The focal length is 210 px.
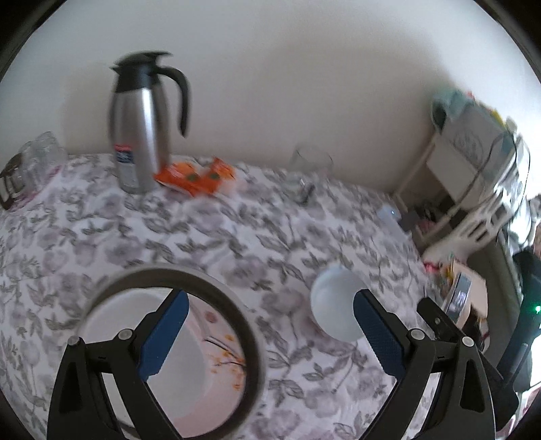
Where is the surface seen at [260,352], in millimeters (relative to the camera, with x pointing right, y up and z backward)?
(-10, -129, -198)

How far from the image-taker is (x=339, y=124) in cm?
45.6

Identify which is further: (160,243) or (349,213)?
(349,213)

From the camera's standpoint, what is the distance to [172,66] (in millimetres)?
301

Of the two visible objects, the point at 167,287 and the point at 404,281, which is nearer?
the point at 167,287

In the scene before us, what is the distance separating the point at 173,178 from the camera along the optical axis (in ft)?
1.170

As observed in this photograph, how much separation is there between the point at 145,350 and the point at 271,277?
27.4cm

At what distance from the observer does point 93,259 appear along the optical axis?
25.4 centimetres

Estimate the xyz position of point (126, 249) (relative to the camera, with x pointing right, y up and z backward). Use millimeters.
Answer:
(-238, -27, -285)

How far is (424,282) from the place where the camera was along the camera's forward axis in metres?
0.410

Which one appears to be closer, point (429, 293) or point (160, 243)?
point (160, 243)

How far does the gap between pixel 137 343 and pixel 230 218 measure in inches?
12.68

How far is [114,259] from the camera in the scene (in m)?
0.267

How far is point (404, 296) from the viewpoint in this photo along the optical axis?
0.368 m

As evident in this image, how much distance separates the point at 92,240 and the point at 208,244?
22.6cm

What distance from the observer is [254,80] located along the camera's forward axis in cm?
36.2

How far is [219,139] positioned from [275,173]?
164 mm
